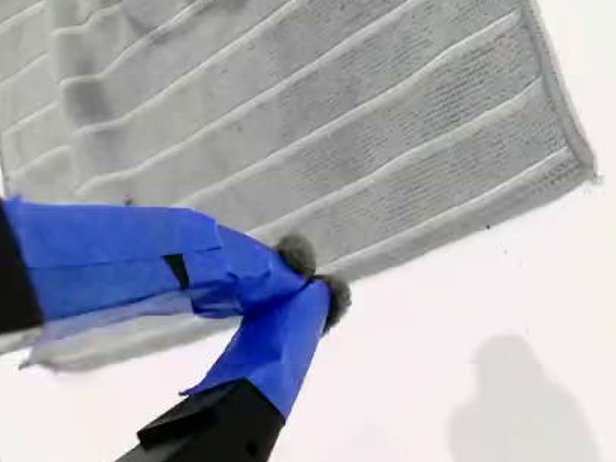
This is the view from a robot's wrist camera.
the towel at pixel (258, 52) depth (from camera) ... 24.2 centimetres
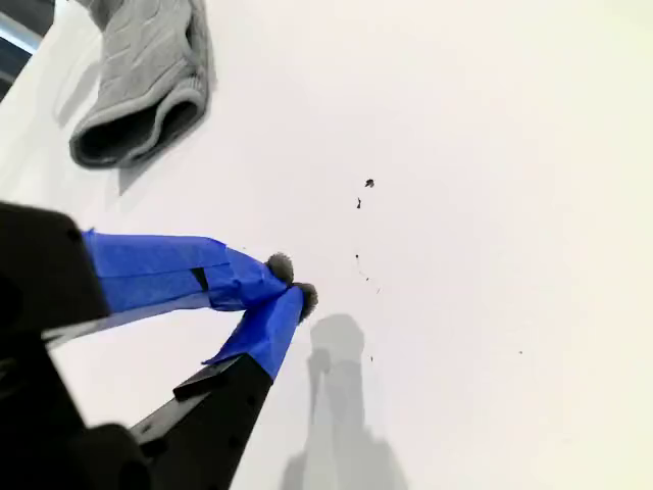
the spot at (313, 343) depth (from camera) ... 16.6 centimetres
